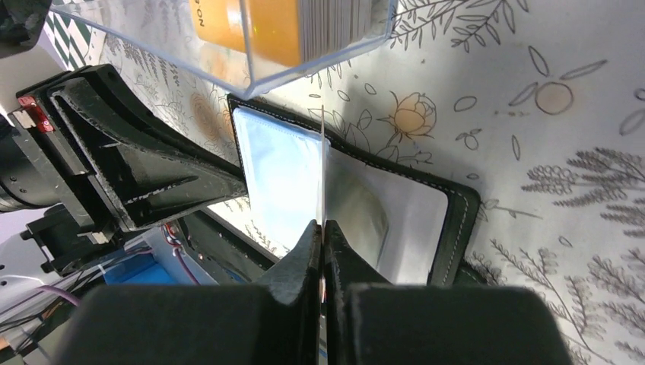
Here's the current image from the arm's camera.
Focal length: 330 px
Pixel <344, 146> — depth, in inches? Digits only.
6.2
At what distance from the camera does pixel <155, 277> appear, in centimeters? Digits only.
78.8
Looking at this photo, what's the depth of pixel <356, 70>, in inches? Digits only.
5.4
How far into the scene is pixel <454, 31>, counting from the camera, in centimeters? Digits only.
10.3
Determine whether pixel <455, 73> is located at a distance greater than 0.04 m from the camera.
yes
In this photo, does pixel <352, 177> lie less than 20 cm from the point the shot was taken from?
yes
